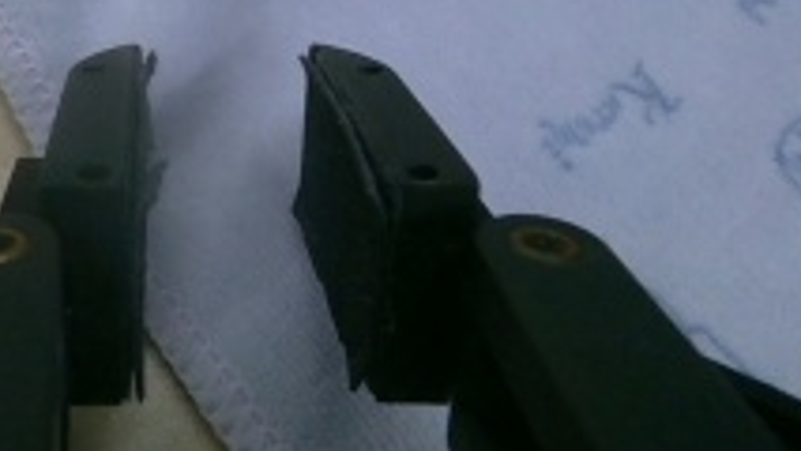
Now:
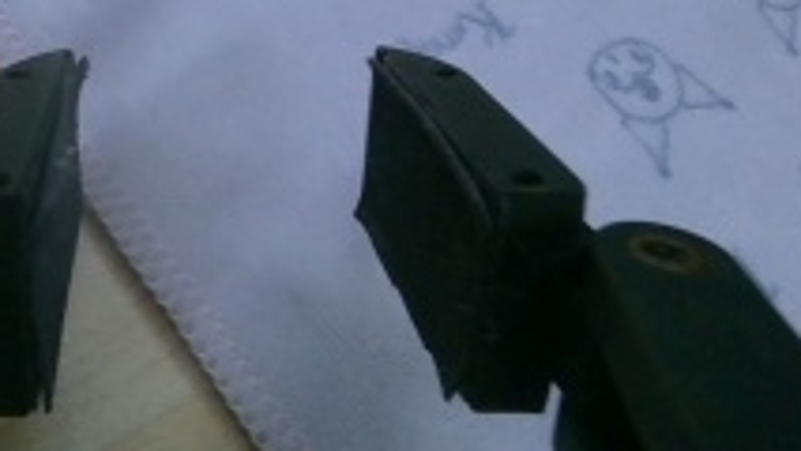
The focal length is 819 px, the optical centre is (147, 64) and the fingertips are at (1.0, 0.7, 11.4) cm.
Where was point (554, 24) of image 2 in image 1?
[730, 93]
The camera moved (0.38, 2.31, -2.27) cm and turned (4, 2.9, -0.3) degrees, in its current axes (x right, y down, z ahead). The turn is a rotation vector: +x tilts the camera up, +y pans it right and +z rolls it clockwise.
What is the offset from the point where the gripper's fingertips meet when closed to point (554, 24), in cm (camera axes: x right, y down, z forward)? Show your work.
Same point in image 1: (730, 93)
Lens distortion: small
Without the rotation = (730, 93) rotated by (-4, -2.9, 0.3) degrees = (672, 151)
Parallax in y = 151 - 24 = 127 px
Pixels from centre = 151 - 64 = 87 px
Depth = (focal length * move down - pixels from centre * move ahead) / parallax = (819 * 2.31 - 87 * (-2.27)) / 127 = (1891.89 - (-197.49)) / 127 = 2089.38 / 127 = 16.5 cm
Right of the camera = (x - centre x) * depth / focal length = (554 - 147) * 16.5 / 819 = 8.2 cm
Down from the camera = (y - centre y) * depth / focal length = (24 - 64) * 16.5 / 819 = -0.8 cm
From the fingertips = (right, down, depth) - fingertips = (8.2, -0.8, 16.5) - (1.0, 0.7, 11.4) = (7.2, -1.5, 5.1) cm
Between the fingers? no
